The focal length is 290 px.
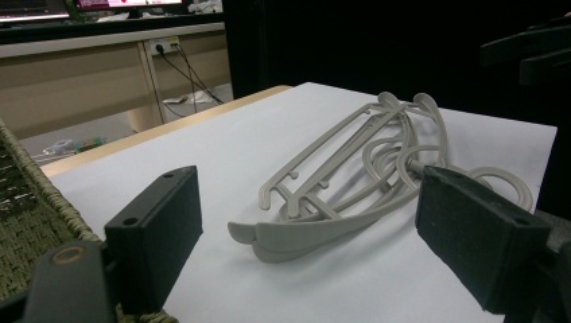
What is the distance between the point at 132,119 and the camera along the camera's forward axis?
203.6cm

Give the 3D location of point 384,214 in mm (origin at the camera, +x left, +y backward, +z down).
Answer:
(-103, -304, 55)

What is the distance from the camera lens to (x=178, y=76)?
67.09 inches

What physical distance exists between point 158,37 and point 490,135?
1579 mm

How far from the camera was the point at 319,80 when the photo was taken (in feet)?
4.468

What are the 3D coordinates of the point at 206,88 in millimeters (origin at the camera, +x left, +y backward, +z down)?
(500, -1848, -466)

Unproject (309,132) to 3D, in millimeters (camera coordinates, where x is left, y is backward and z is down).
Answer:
(-40, -498, -50)

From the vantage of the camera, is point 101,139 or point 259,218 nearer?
point 259,218

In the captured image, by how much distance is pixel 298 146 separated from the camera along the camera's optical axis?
17.96 inches

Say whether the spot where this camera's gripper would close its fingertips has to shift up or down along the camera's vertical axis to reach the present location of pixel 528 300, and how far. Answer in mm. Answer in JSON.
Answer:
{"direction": "down", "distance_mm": 25}

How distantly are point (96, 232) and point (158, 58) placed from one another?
1521mm

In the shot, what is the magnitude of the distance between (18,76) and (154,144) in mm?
1251

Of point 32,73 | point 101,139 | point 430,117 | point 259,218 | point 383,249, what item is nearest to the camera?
point 383,249

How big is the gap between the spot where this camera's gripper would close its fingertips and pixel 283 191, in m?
0.200

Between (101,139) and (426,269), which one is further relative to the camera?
(101,139)

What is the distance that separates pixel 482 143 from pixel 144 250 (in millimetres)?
505

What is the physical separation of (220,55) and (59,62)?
0.821 m

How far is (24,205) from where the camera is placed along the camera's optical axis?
13.04 inches

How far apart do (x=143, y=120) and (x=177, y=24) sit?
64.9cm

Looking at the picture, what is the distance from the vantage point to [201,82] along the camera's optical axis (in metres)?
1.808

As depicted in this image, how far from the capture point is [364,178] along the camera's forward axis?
37.3 cm

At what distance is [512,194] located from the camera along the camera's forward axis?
331 mm

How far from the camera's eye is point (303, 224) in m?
0.250

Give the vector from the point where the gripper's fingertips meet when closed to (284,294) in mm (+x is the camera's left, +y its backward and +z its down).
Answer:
(10, -120, 99)

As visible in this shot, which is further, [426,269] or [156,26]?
[156,26]

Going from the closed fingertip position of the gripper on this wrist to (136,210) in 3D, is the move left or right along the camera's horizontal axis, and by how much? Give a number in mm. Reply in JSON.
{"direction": "left", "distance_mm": 45}

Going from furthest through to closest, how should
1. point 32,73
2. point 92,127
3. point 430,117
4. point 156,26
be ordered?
point 92,127 > point 156,26 > point 32,73 > point 430,117
